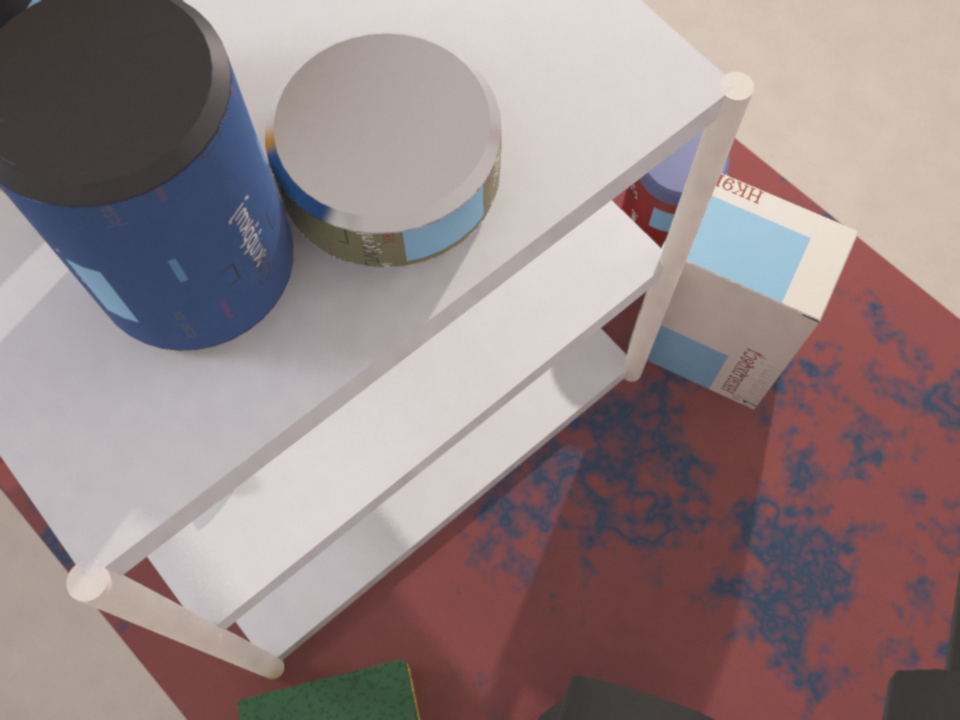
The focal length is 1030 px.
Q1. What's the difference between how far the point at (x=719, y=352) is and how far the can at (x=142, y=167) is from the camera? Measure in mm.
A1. about 379 mm

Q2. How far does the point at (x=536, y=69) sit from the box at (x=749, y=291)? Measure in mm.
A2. about 215 mm

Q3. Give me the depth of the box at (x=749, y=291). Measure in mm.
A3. about 570 mm

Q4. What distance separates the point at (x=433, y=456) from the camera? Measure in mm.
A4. about 522 mm

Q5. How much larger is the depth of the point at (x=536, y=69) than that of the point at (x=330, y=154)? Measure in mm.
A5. about 55 mm

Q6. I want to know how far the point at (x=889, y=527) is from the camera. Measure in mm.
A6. about 671 mm

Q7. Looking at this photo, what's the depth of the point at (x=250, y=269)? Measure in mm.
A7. about 341 mm

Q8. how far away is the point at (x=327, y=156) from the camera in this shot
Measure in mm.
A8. about 360 mm

